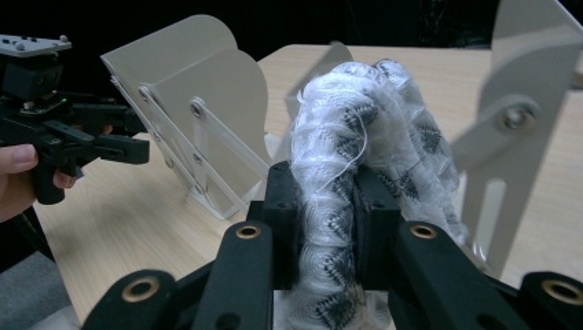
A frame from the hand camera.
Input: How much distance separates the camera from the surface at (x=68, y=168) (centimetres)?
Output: That's 27.2 centimetres.
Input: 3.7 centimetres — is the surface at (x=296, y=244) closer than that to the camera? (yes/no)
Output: no
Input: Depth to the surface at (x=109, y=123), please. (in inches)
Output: 12.3 inches, roughly.
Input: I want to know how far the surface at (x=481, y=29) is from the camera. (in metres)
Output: That's 1.866 metres.
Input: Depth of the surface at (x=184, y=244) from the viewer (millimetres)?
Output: Looks like 299 millimetres.
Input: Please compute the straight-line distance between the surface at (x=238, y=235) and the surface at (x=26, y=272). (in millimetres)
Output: Estimated: 1716 millimetres.
